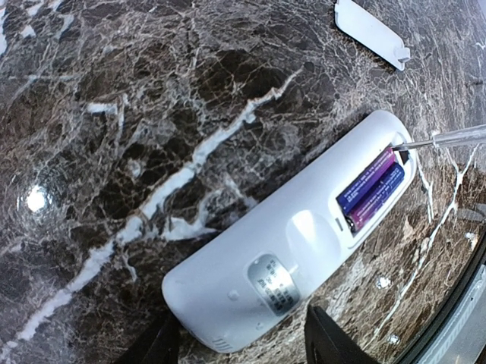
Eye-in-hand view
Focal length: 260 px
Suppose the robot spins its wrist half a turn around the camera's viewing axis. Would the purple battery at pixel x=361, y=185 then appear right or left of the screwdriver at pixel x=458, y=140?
Right.
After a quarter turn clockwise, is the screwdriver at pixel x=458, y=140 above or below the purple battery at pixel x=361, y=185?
Below.
